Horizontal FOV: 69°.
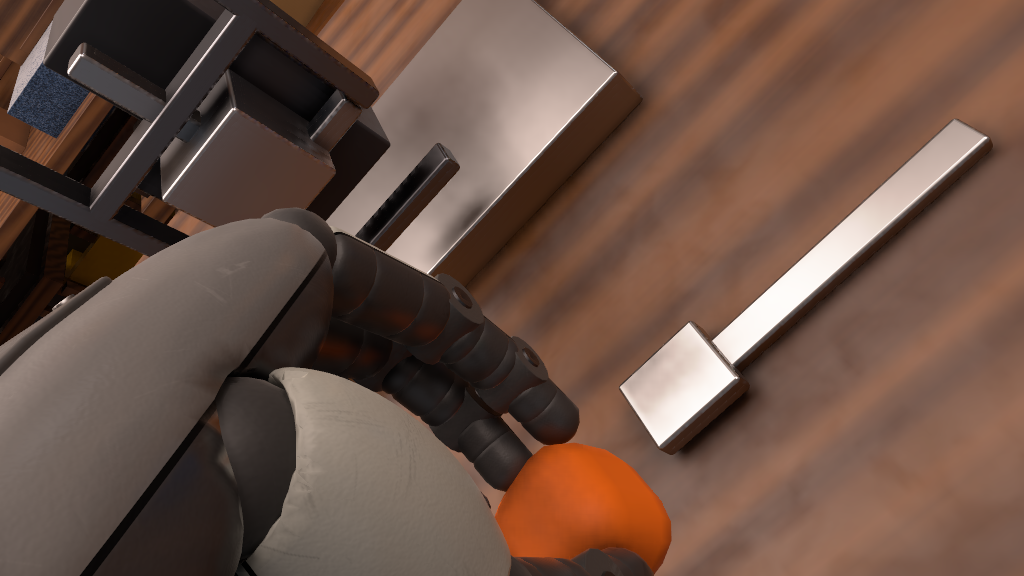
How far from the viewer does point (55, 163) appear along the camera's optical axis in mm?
1846

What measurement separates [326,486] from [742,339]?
0.263 meters

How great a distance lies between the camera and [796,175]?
0.336 metres

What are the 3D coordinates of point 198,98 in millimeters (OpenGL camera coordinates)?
(-123, 74, -294)

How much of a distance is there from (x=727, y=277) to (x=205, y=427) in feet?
0.974

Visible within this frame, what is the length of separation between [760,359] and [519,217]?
177mm

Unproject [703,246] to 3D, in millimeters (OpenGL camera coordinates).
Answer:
(90, 20, -353)

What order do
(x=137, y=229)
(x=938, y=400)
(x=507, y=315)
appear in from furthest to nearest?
(x=507, y=315) > (x=137, y=229) > (x=938, y=400)

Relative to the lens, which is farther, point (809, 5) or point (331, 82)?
point (809, 5)

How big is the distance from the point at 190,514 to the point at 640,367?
28.1 cm

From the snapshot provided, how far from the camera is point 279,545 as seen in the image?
73 mm

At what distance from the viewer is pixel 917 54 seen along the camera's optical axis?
0.321 meters

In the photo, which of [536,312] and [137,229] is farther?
[536,312]

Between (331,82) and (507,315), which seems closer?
(331,82)

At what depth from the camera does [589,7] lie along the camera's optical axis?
493mm

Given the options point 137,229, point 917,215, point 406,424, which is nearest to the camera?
point 406,424

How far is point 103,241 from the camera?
2.707 meters

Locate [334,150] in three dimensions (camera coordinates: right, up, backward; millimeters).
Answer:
(-93, 72, -393)

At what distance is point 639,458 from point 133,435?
0.943ft

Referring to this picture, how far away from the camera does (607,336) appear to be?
1.212ft

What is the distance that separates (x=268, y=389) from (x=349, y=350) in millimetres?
66

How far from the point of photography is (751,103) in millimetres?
370

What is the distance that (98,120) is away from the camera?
182.1cm
